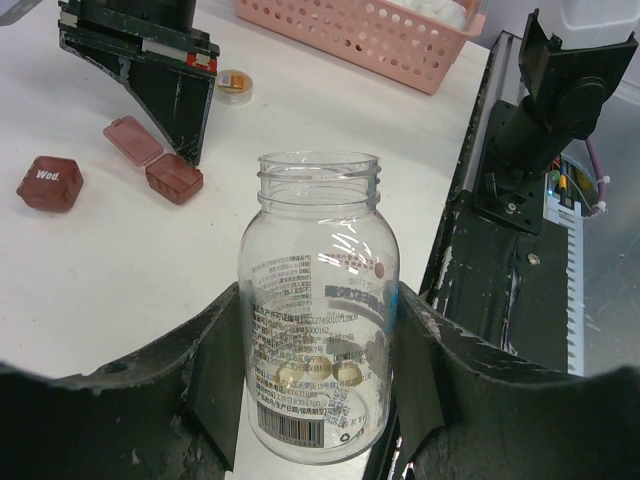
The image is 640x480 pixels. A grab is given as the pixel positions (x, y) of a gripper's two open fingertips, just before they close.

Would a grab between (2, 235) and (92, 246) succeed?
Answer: No

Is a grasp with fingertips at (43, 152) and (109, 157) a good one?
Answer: No

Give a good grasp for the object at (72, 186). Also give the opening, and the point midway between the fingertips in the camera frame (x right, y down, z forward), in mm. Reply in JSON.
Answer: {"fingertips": [[15, 184], [97, 197]], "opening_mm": 58, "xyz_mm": [-201, -36, 289]}

